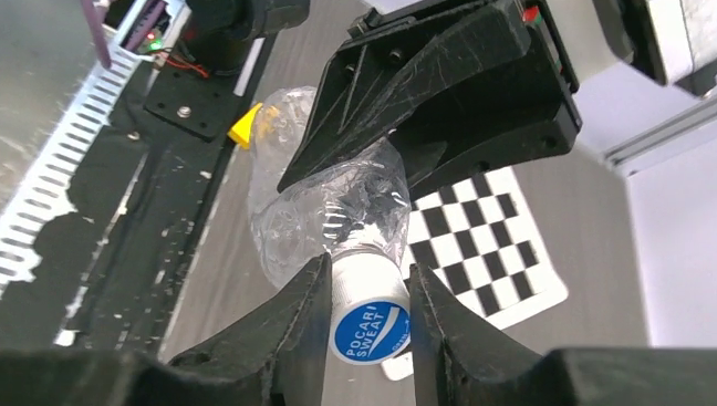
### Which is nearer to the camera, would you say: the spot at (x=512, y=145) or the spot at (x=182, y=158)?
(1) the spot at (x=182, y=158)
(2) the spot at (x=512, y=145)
(2)

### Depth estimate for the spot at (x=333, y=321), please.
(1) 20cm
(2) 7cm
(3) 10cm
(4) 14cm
(4)

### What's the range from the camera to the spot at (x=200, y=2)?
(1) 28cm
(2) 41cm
(2)

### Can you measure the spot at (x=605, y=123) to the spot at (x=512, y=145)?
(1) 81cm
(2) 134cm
(1)

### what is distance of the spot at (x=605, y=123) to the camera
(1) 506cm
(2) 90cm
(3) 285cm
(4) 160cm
(2)

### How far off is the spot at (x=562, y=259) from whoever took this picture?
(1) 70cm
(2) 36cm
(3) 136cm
(1)

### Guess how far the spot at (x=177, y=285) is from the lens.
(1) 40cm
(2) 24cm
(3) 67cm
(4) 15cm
(1)

